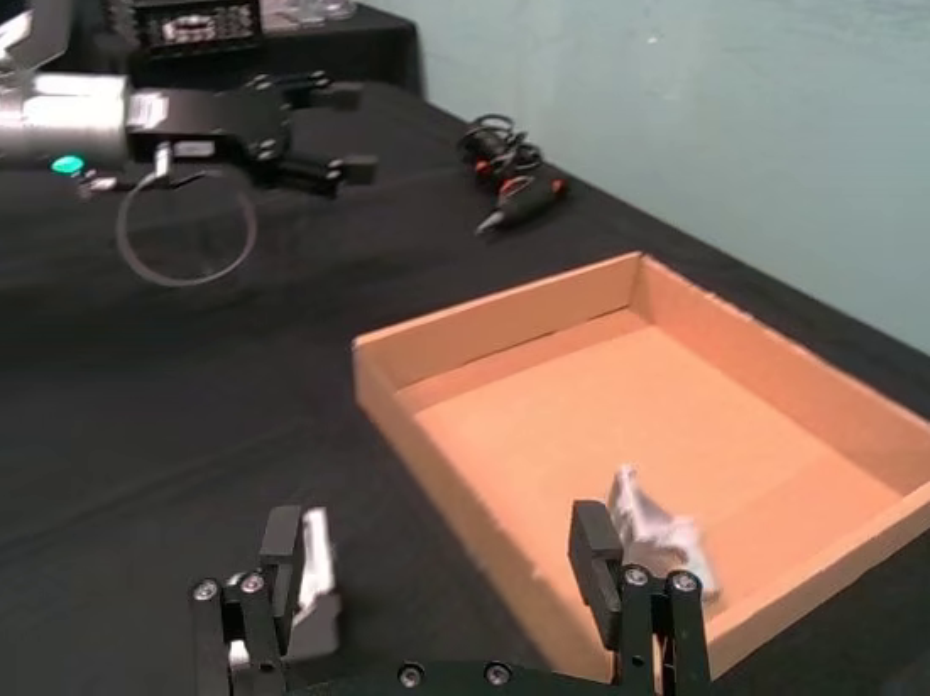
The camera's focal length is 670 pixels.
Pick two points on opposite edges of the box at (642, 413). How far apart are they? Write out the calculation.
True span ≈ 20.7 cm
Endpoints: (546, 280), (793, 620)
Span in pixels = sqrt((793 - 546)^2 + (620 - 280)^2) = 420 px
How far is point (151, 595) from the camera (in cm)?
26.8
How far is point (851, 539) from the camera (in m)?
0.242
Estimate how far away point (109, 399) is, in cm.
36.6
